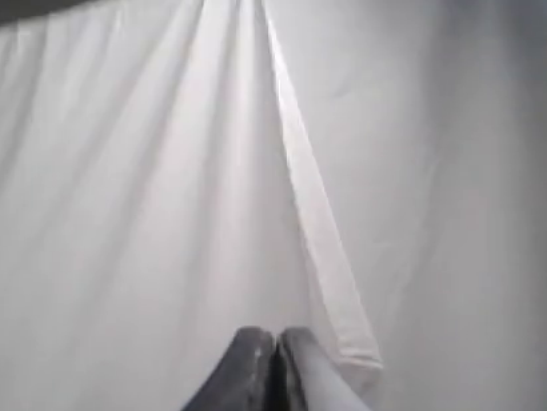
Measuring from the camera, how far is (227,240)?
93.8 cm

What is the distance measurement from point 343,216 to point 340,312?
0.173 m

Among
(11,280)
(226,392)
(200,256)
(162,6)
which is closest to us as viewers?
(226,392)

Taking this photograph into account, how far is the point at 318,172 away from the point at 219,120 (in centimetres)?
17.8

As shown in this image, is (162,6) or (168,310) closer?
(168,310)

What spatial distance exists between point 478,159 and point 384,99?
18.7 cm

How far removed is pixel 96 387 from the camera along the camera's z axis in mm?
829

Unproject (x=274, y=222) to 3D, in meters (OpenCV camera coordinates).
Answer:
(0.001, 0.026, 1.001)

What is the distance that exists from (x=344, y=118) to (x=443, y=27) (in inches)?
8.53

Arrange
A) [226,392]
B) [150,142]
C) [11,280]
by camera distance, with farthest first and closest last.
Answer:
[150,142] → [11,280] → [226,392]

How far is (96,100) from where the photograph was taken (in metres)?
1.027

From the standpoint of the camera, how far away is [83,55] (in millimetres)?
1049

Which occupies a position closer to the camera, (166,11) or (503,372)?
(503,372)

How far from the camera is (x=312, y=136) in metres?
1.130

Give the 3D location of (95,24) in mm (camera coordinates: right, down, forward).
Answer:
(-285, -289, 1064)

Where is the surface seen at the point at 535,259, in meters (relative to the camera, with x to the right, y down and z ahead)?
(0.400, 0.083, 1.014)

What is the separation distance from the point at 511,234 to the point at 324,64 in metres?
0.421

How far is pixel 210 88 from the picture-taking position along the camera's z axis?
1.036 meters

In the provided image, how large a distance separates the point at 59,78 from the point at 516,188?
731 mm

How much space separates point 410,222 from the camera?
3.491ft

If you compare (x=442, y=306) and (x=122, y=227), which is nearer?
(x=122, y=227)

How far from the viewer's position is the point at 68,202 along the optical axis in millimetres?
936

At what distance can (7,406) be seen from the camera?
2.579 feet
